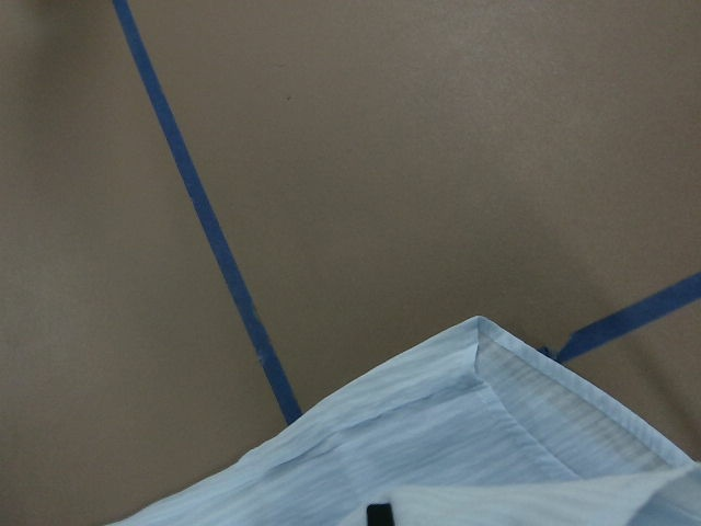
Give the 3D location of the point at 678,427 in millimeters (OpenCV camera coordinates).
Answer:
(132, 68, 204)

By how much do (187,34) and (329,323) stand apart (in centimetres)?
20.3

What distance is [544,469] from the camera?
8.50 inches

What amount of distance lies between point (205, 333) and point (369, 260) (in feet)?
0.329

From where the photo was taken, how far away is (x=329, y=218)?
267 millimetres

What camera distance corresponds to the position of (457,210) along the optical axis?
0.248 metres

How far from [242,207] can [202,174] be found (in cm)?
3.5

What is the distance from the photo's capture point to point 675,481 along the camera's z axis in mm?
198

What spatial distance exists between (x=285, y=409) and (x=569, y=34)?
23.2cm

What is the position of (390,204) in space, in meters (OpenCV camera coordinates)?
(0.020, -0.029, 0.259)

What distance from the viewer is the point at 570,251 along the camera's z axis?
22.9 cm

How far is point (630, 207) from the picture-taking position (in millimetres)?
224

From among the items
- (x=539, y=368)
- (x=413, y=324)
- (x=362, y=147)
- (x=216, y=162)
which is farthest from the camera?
(x=216, y=162)

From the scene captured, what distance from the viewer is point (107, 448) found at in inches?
11.19

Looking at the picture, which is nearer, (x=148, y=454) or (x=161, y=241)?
(x=148, y=454)

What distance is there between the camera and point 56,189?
326 millimetres

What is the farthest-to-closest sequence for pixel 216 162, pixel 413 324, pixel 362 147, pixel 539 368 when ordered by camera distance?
pixel 216 162 → pixel 362 147 → pixel 413 324 → pixel 539 368

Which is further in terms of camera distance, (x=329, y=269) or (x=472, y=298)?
(x=329, y=269)

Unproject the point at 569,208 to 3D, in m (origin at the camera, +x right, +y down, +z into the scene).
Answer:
(0.100, -0.024, 0.233)

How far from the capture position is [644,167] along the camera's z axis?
22.5 cm

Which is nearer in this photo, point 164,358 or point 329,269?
point 329,269

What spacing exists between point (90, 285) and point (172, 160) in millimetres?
90

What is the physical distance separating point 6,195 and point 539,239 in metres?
0.336
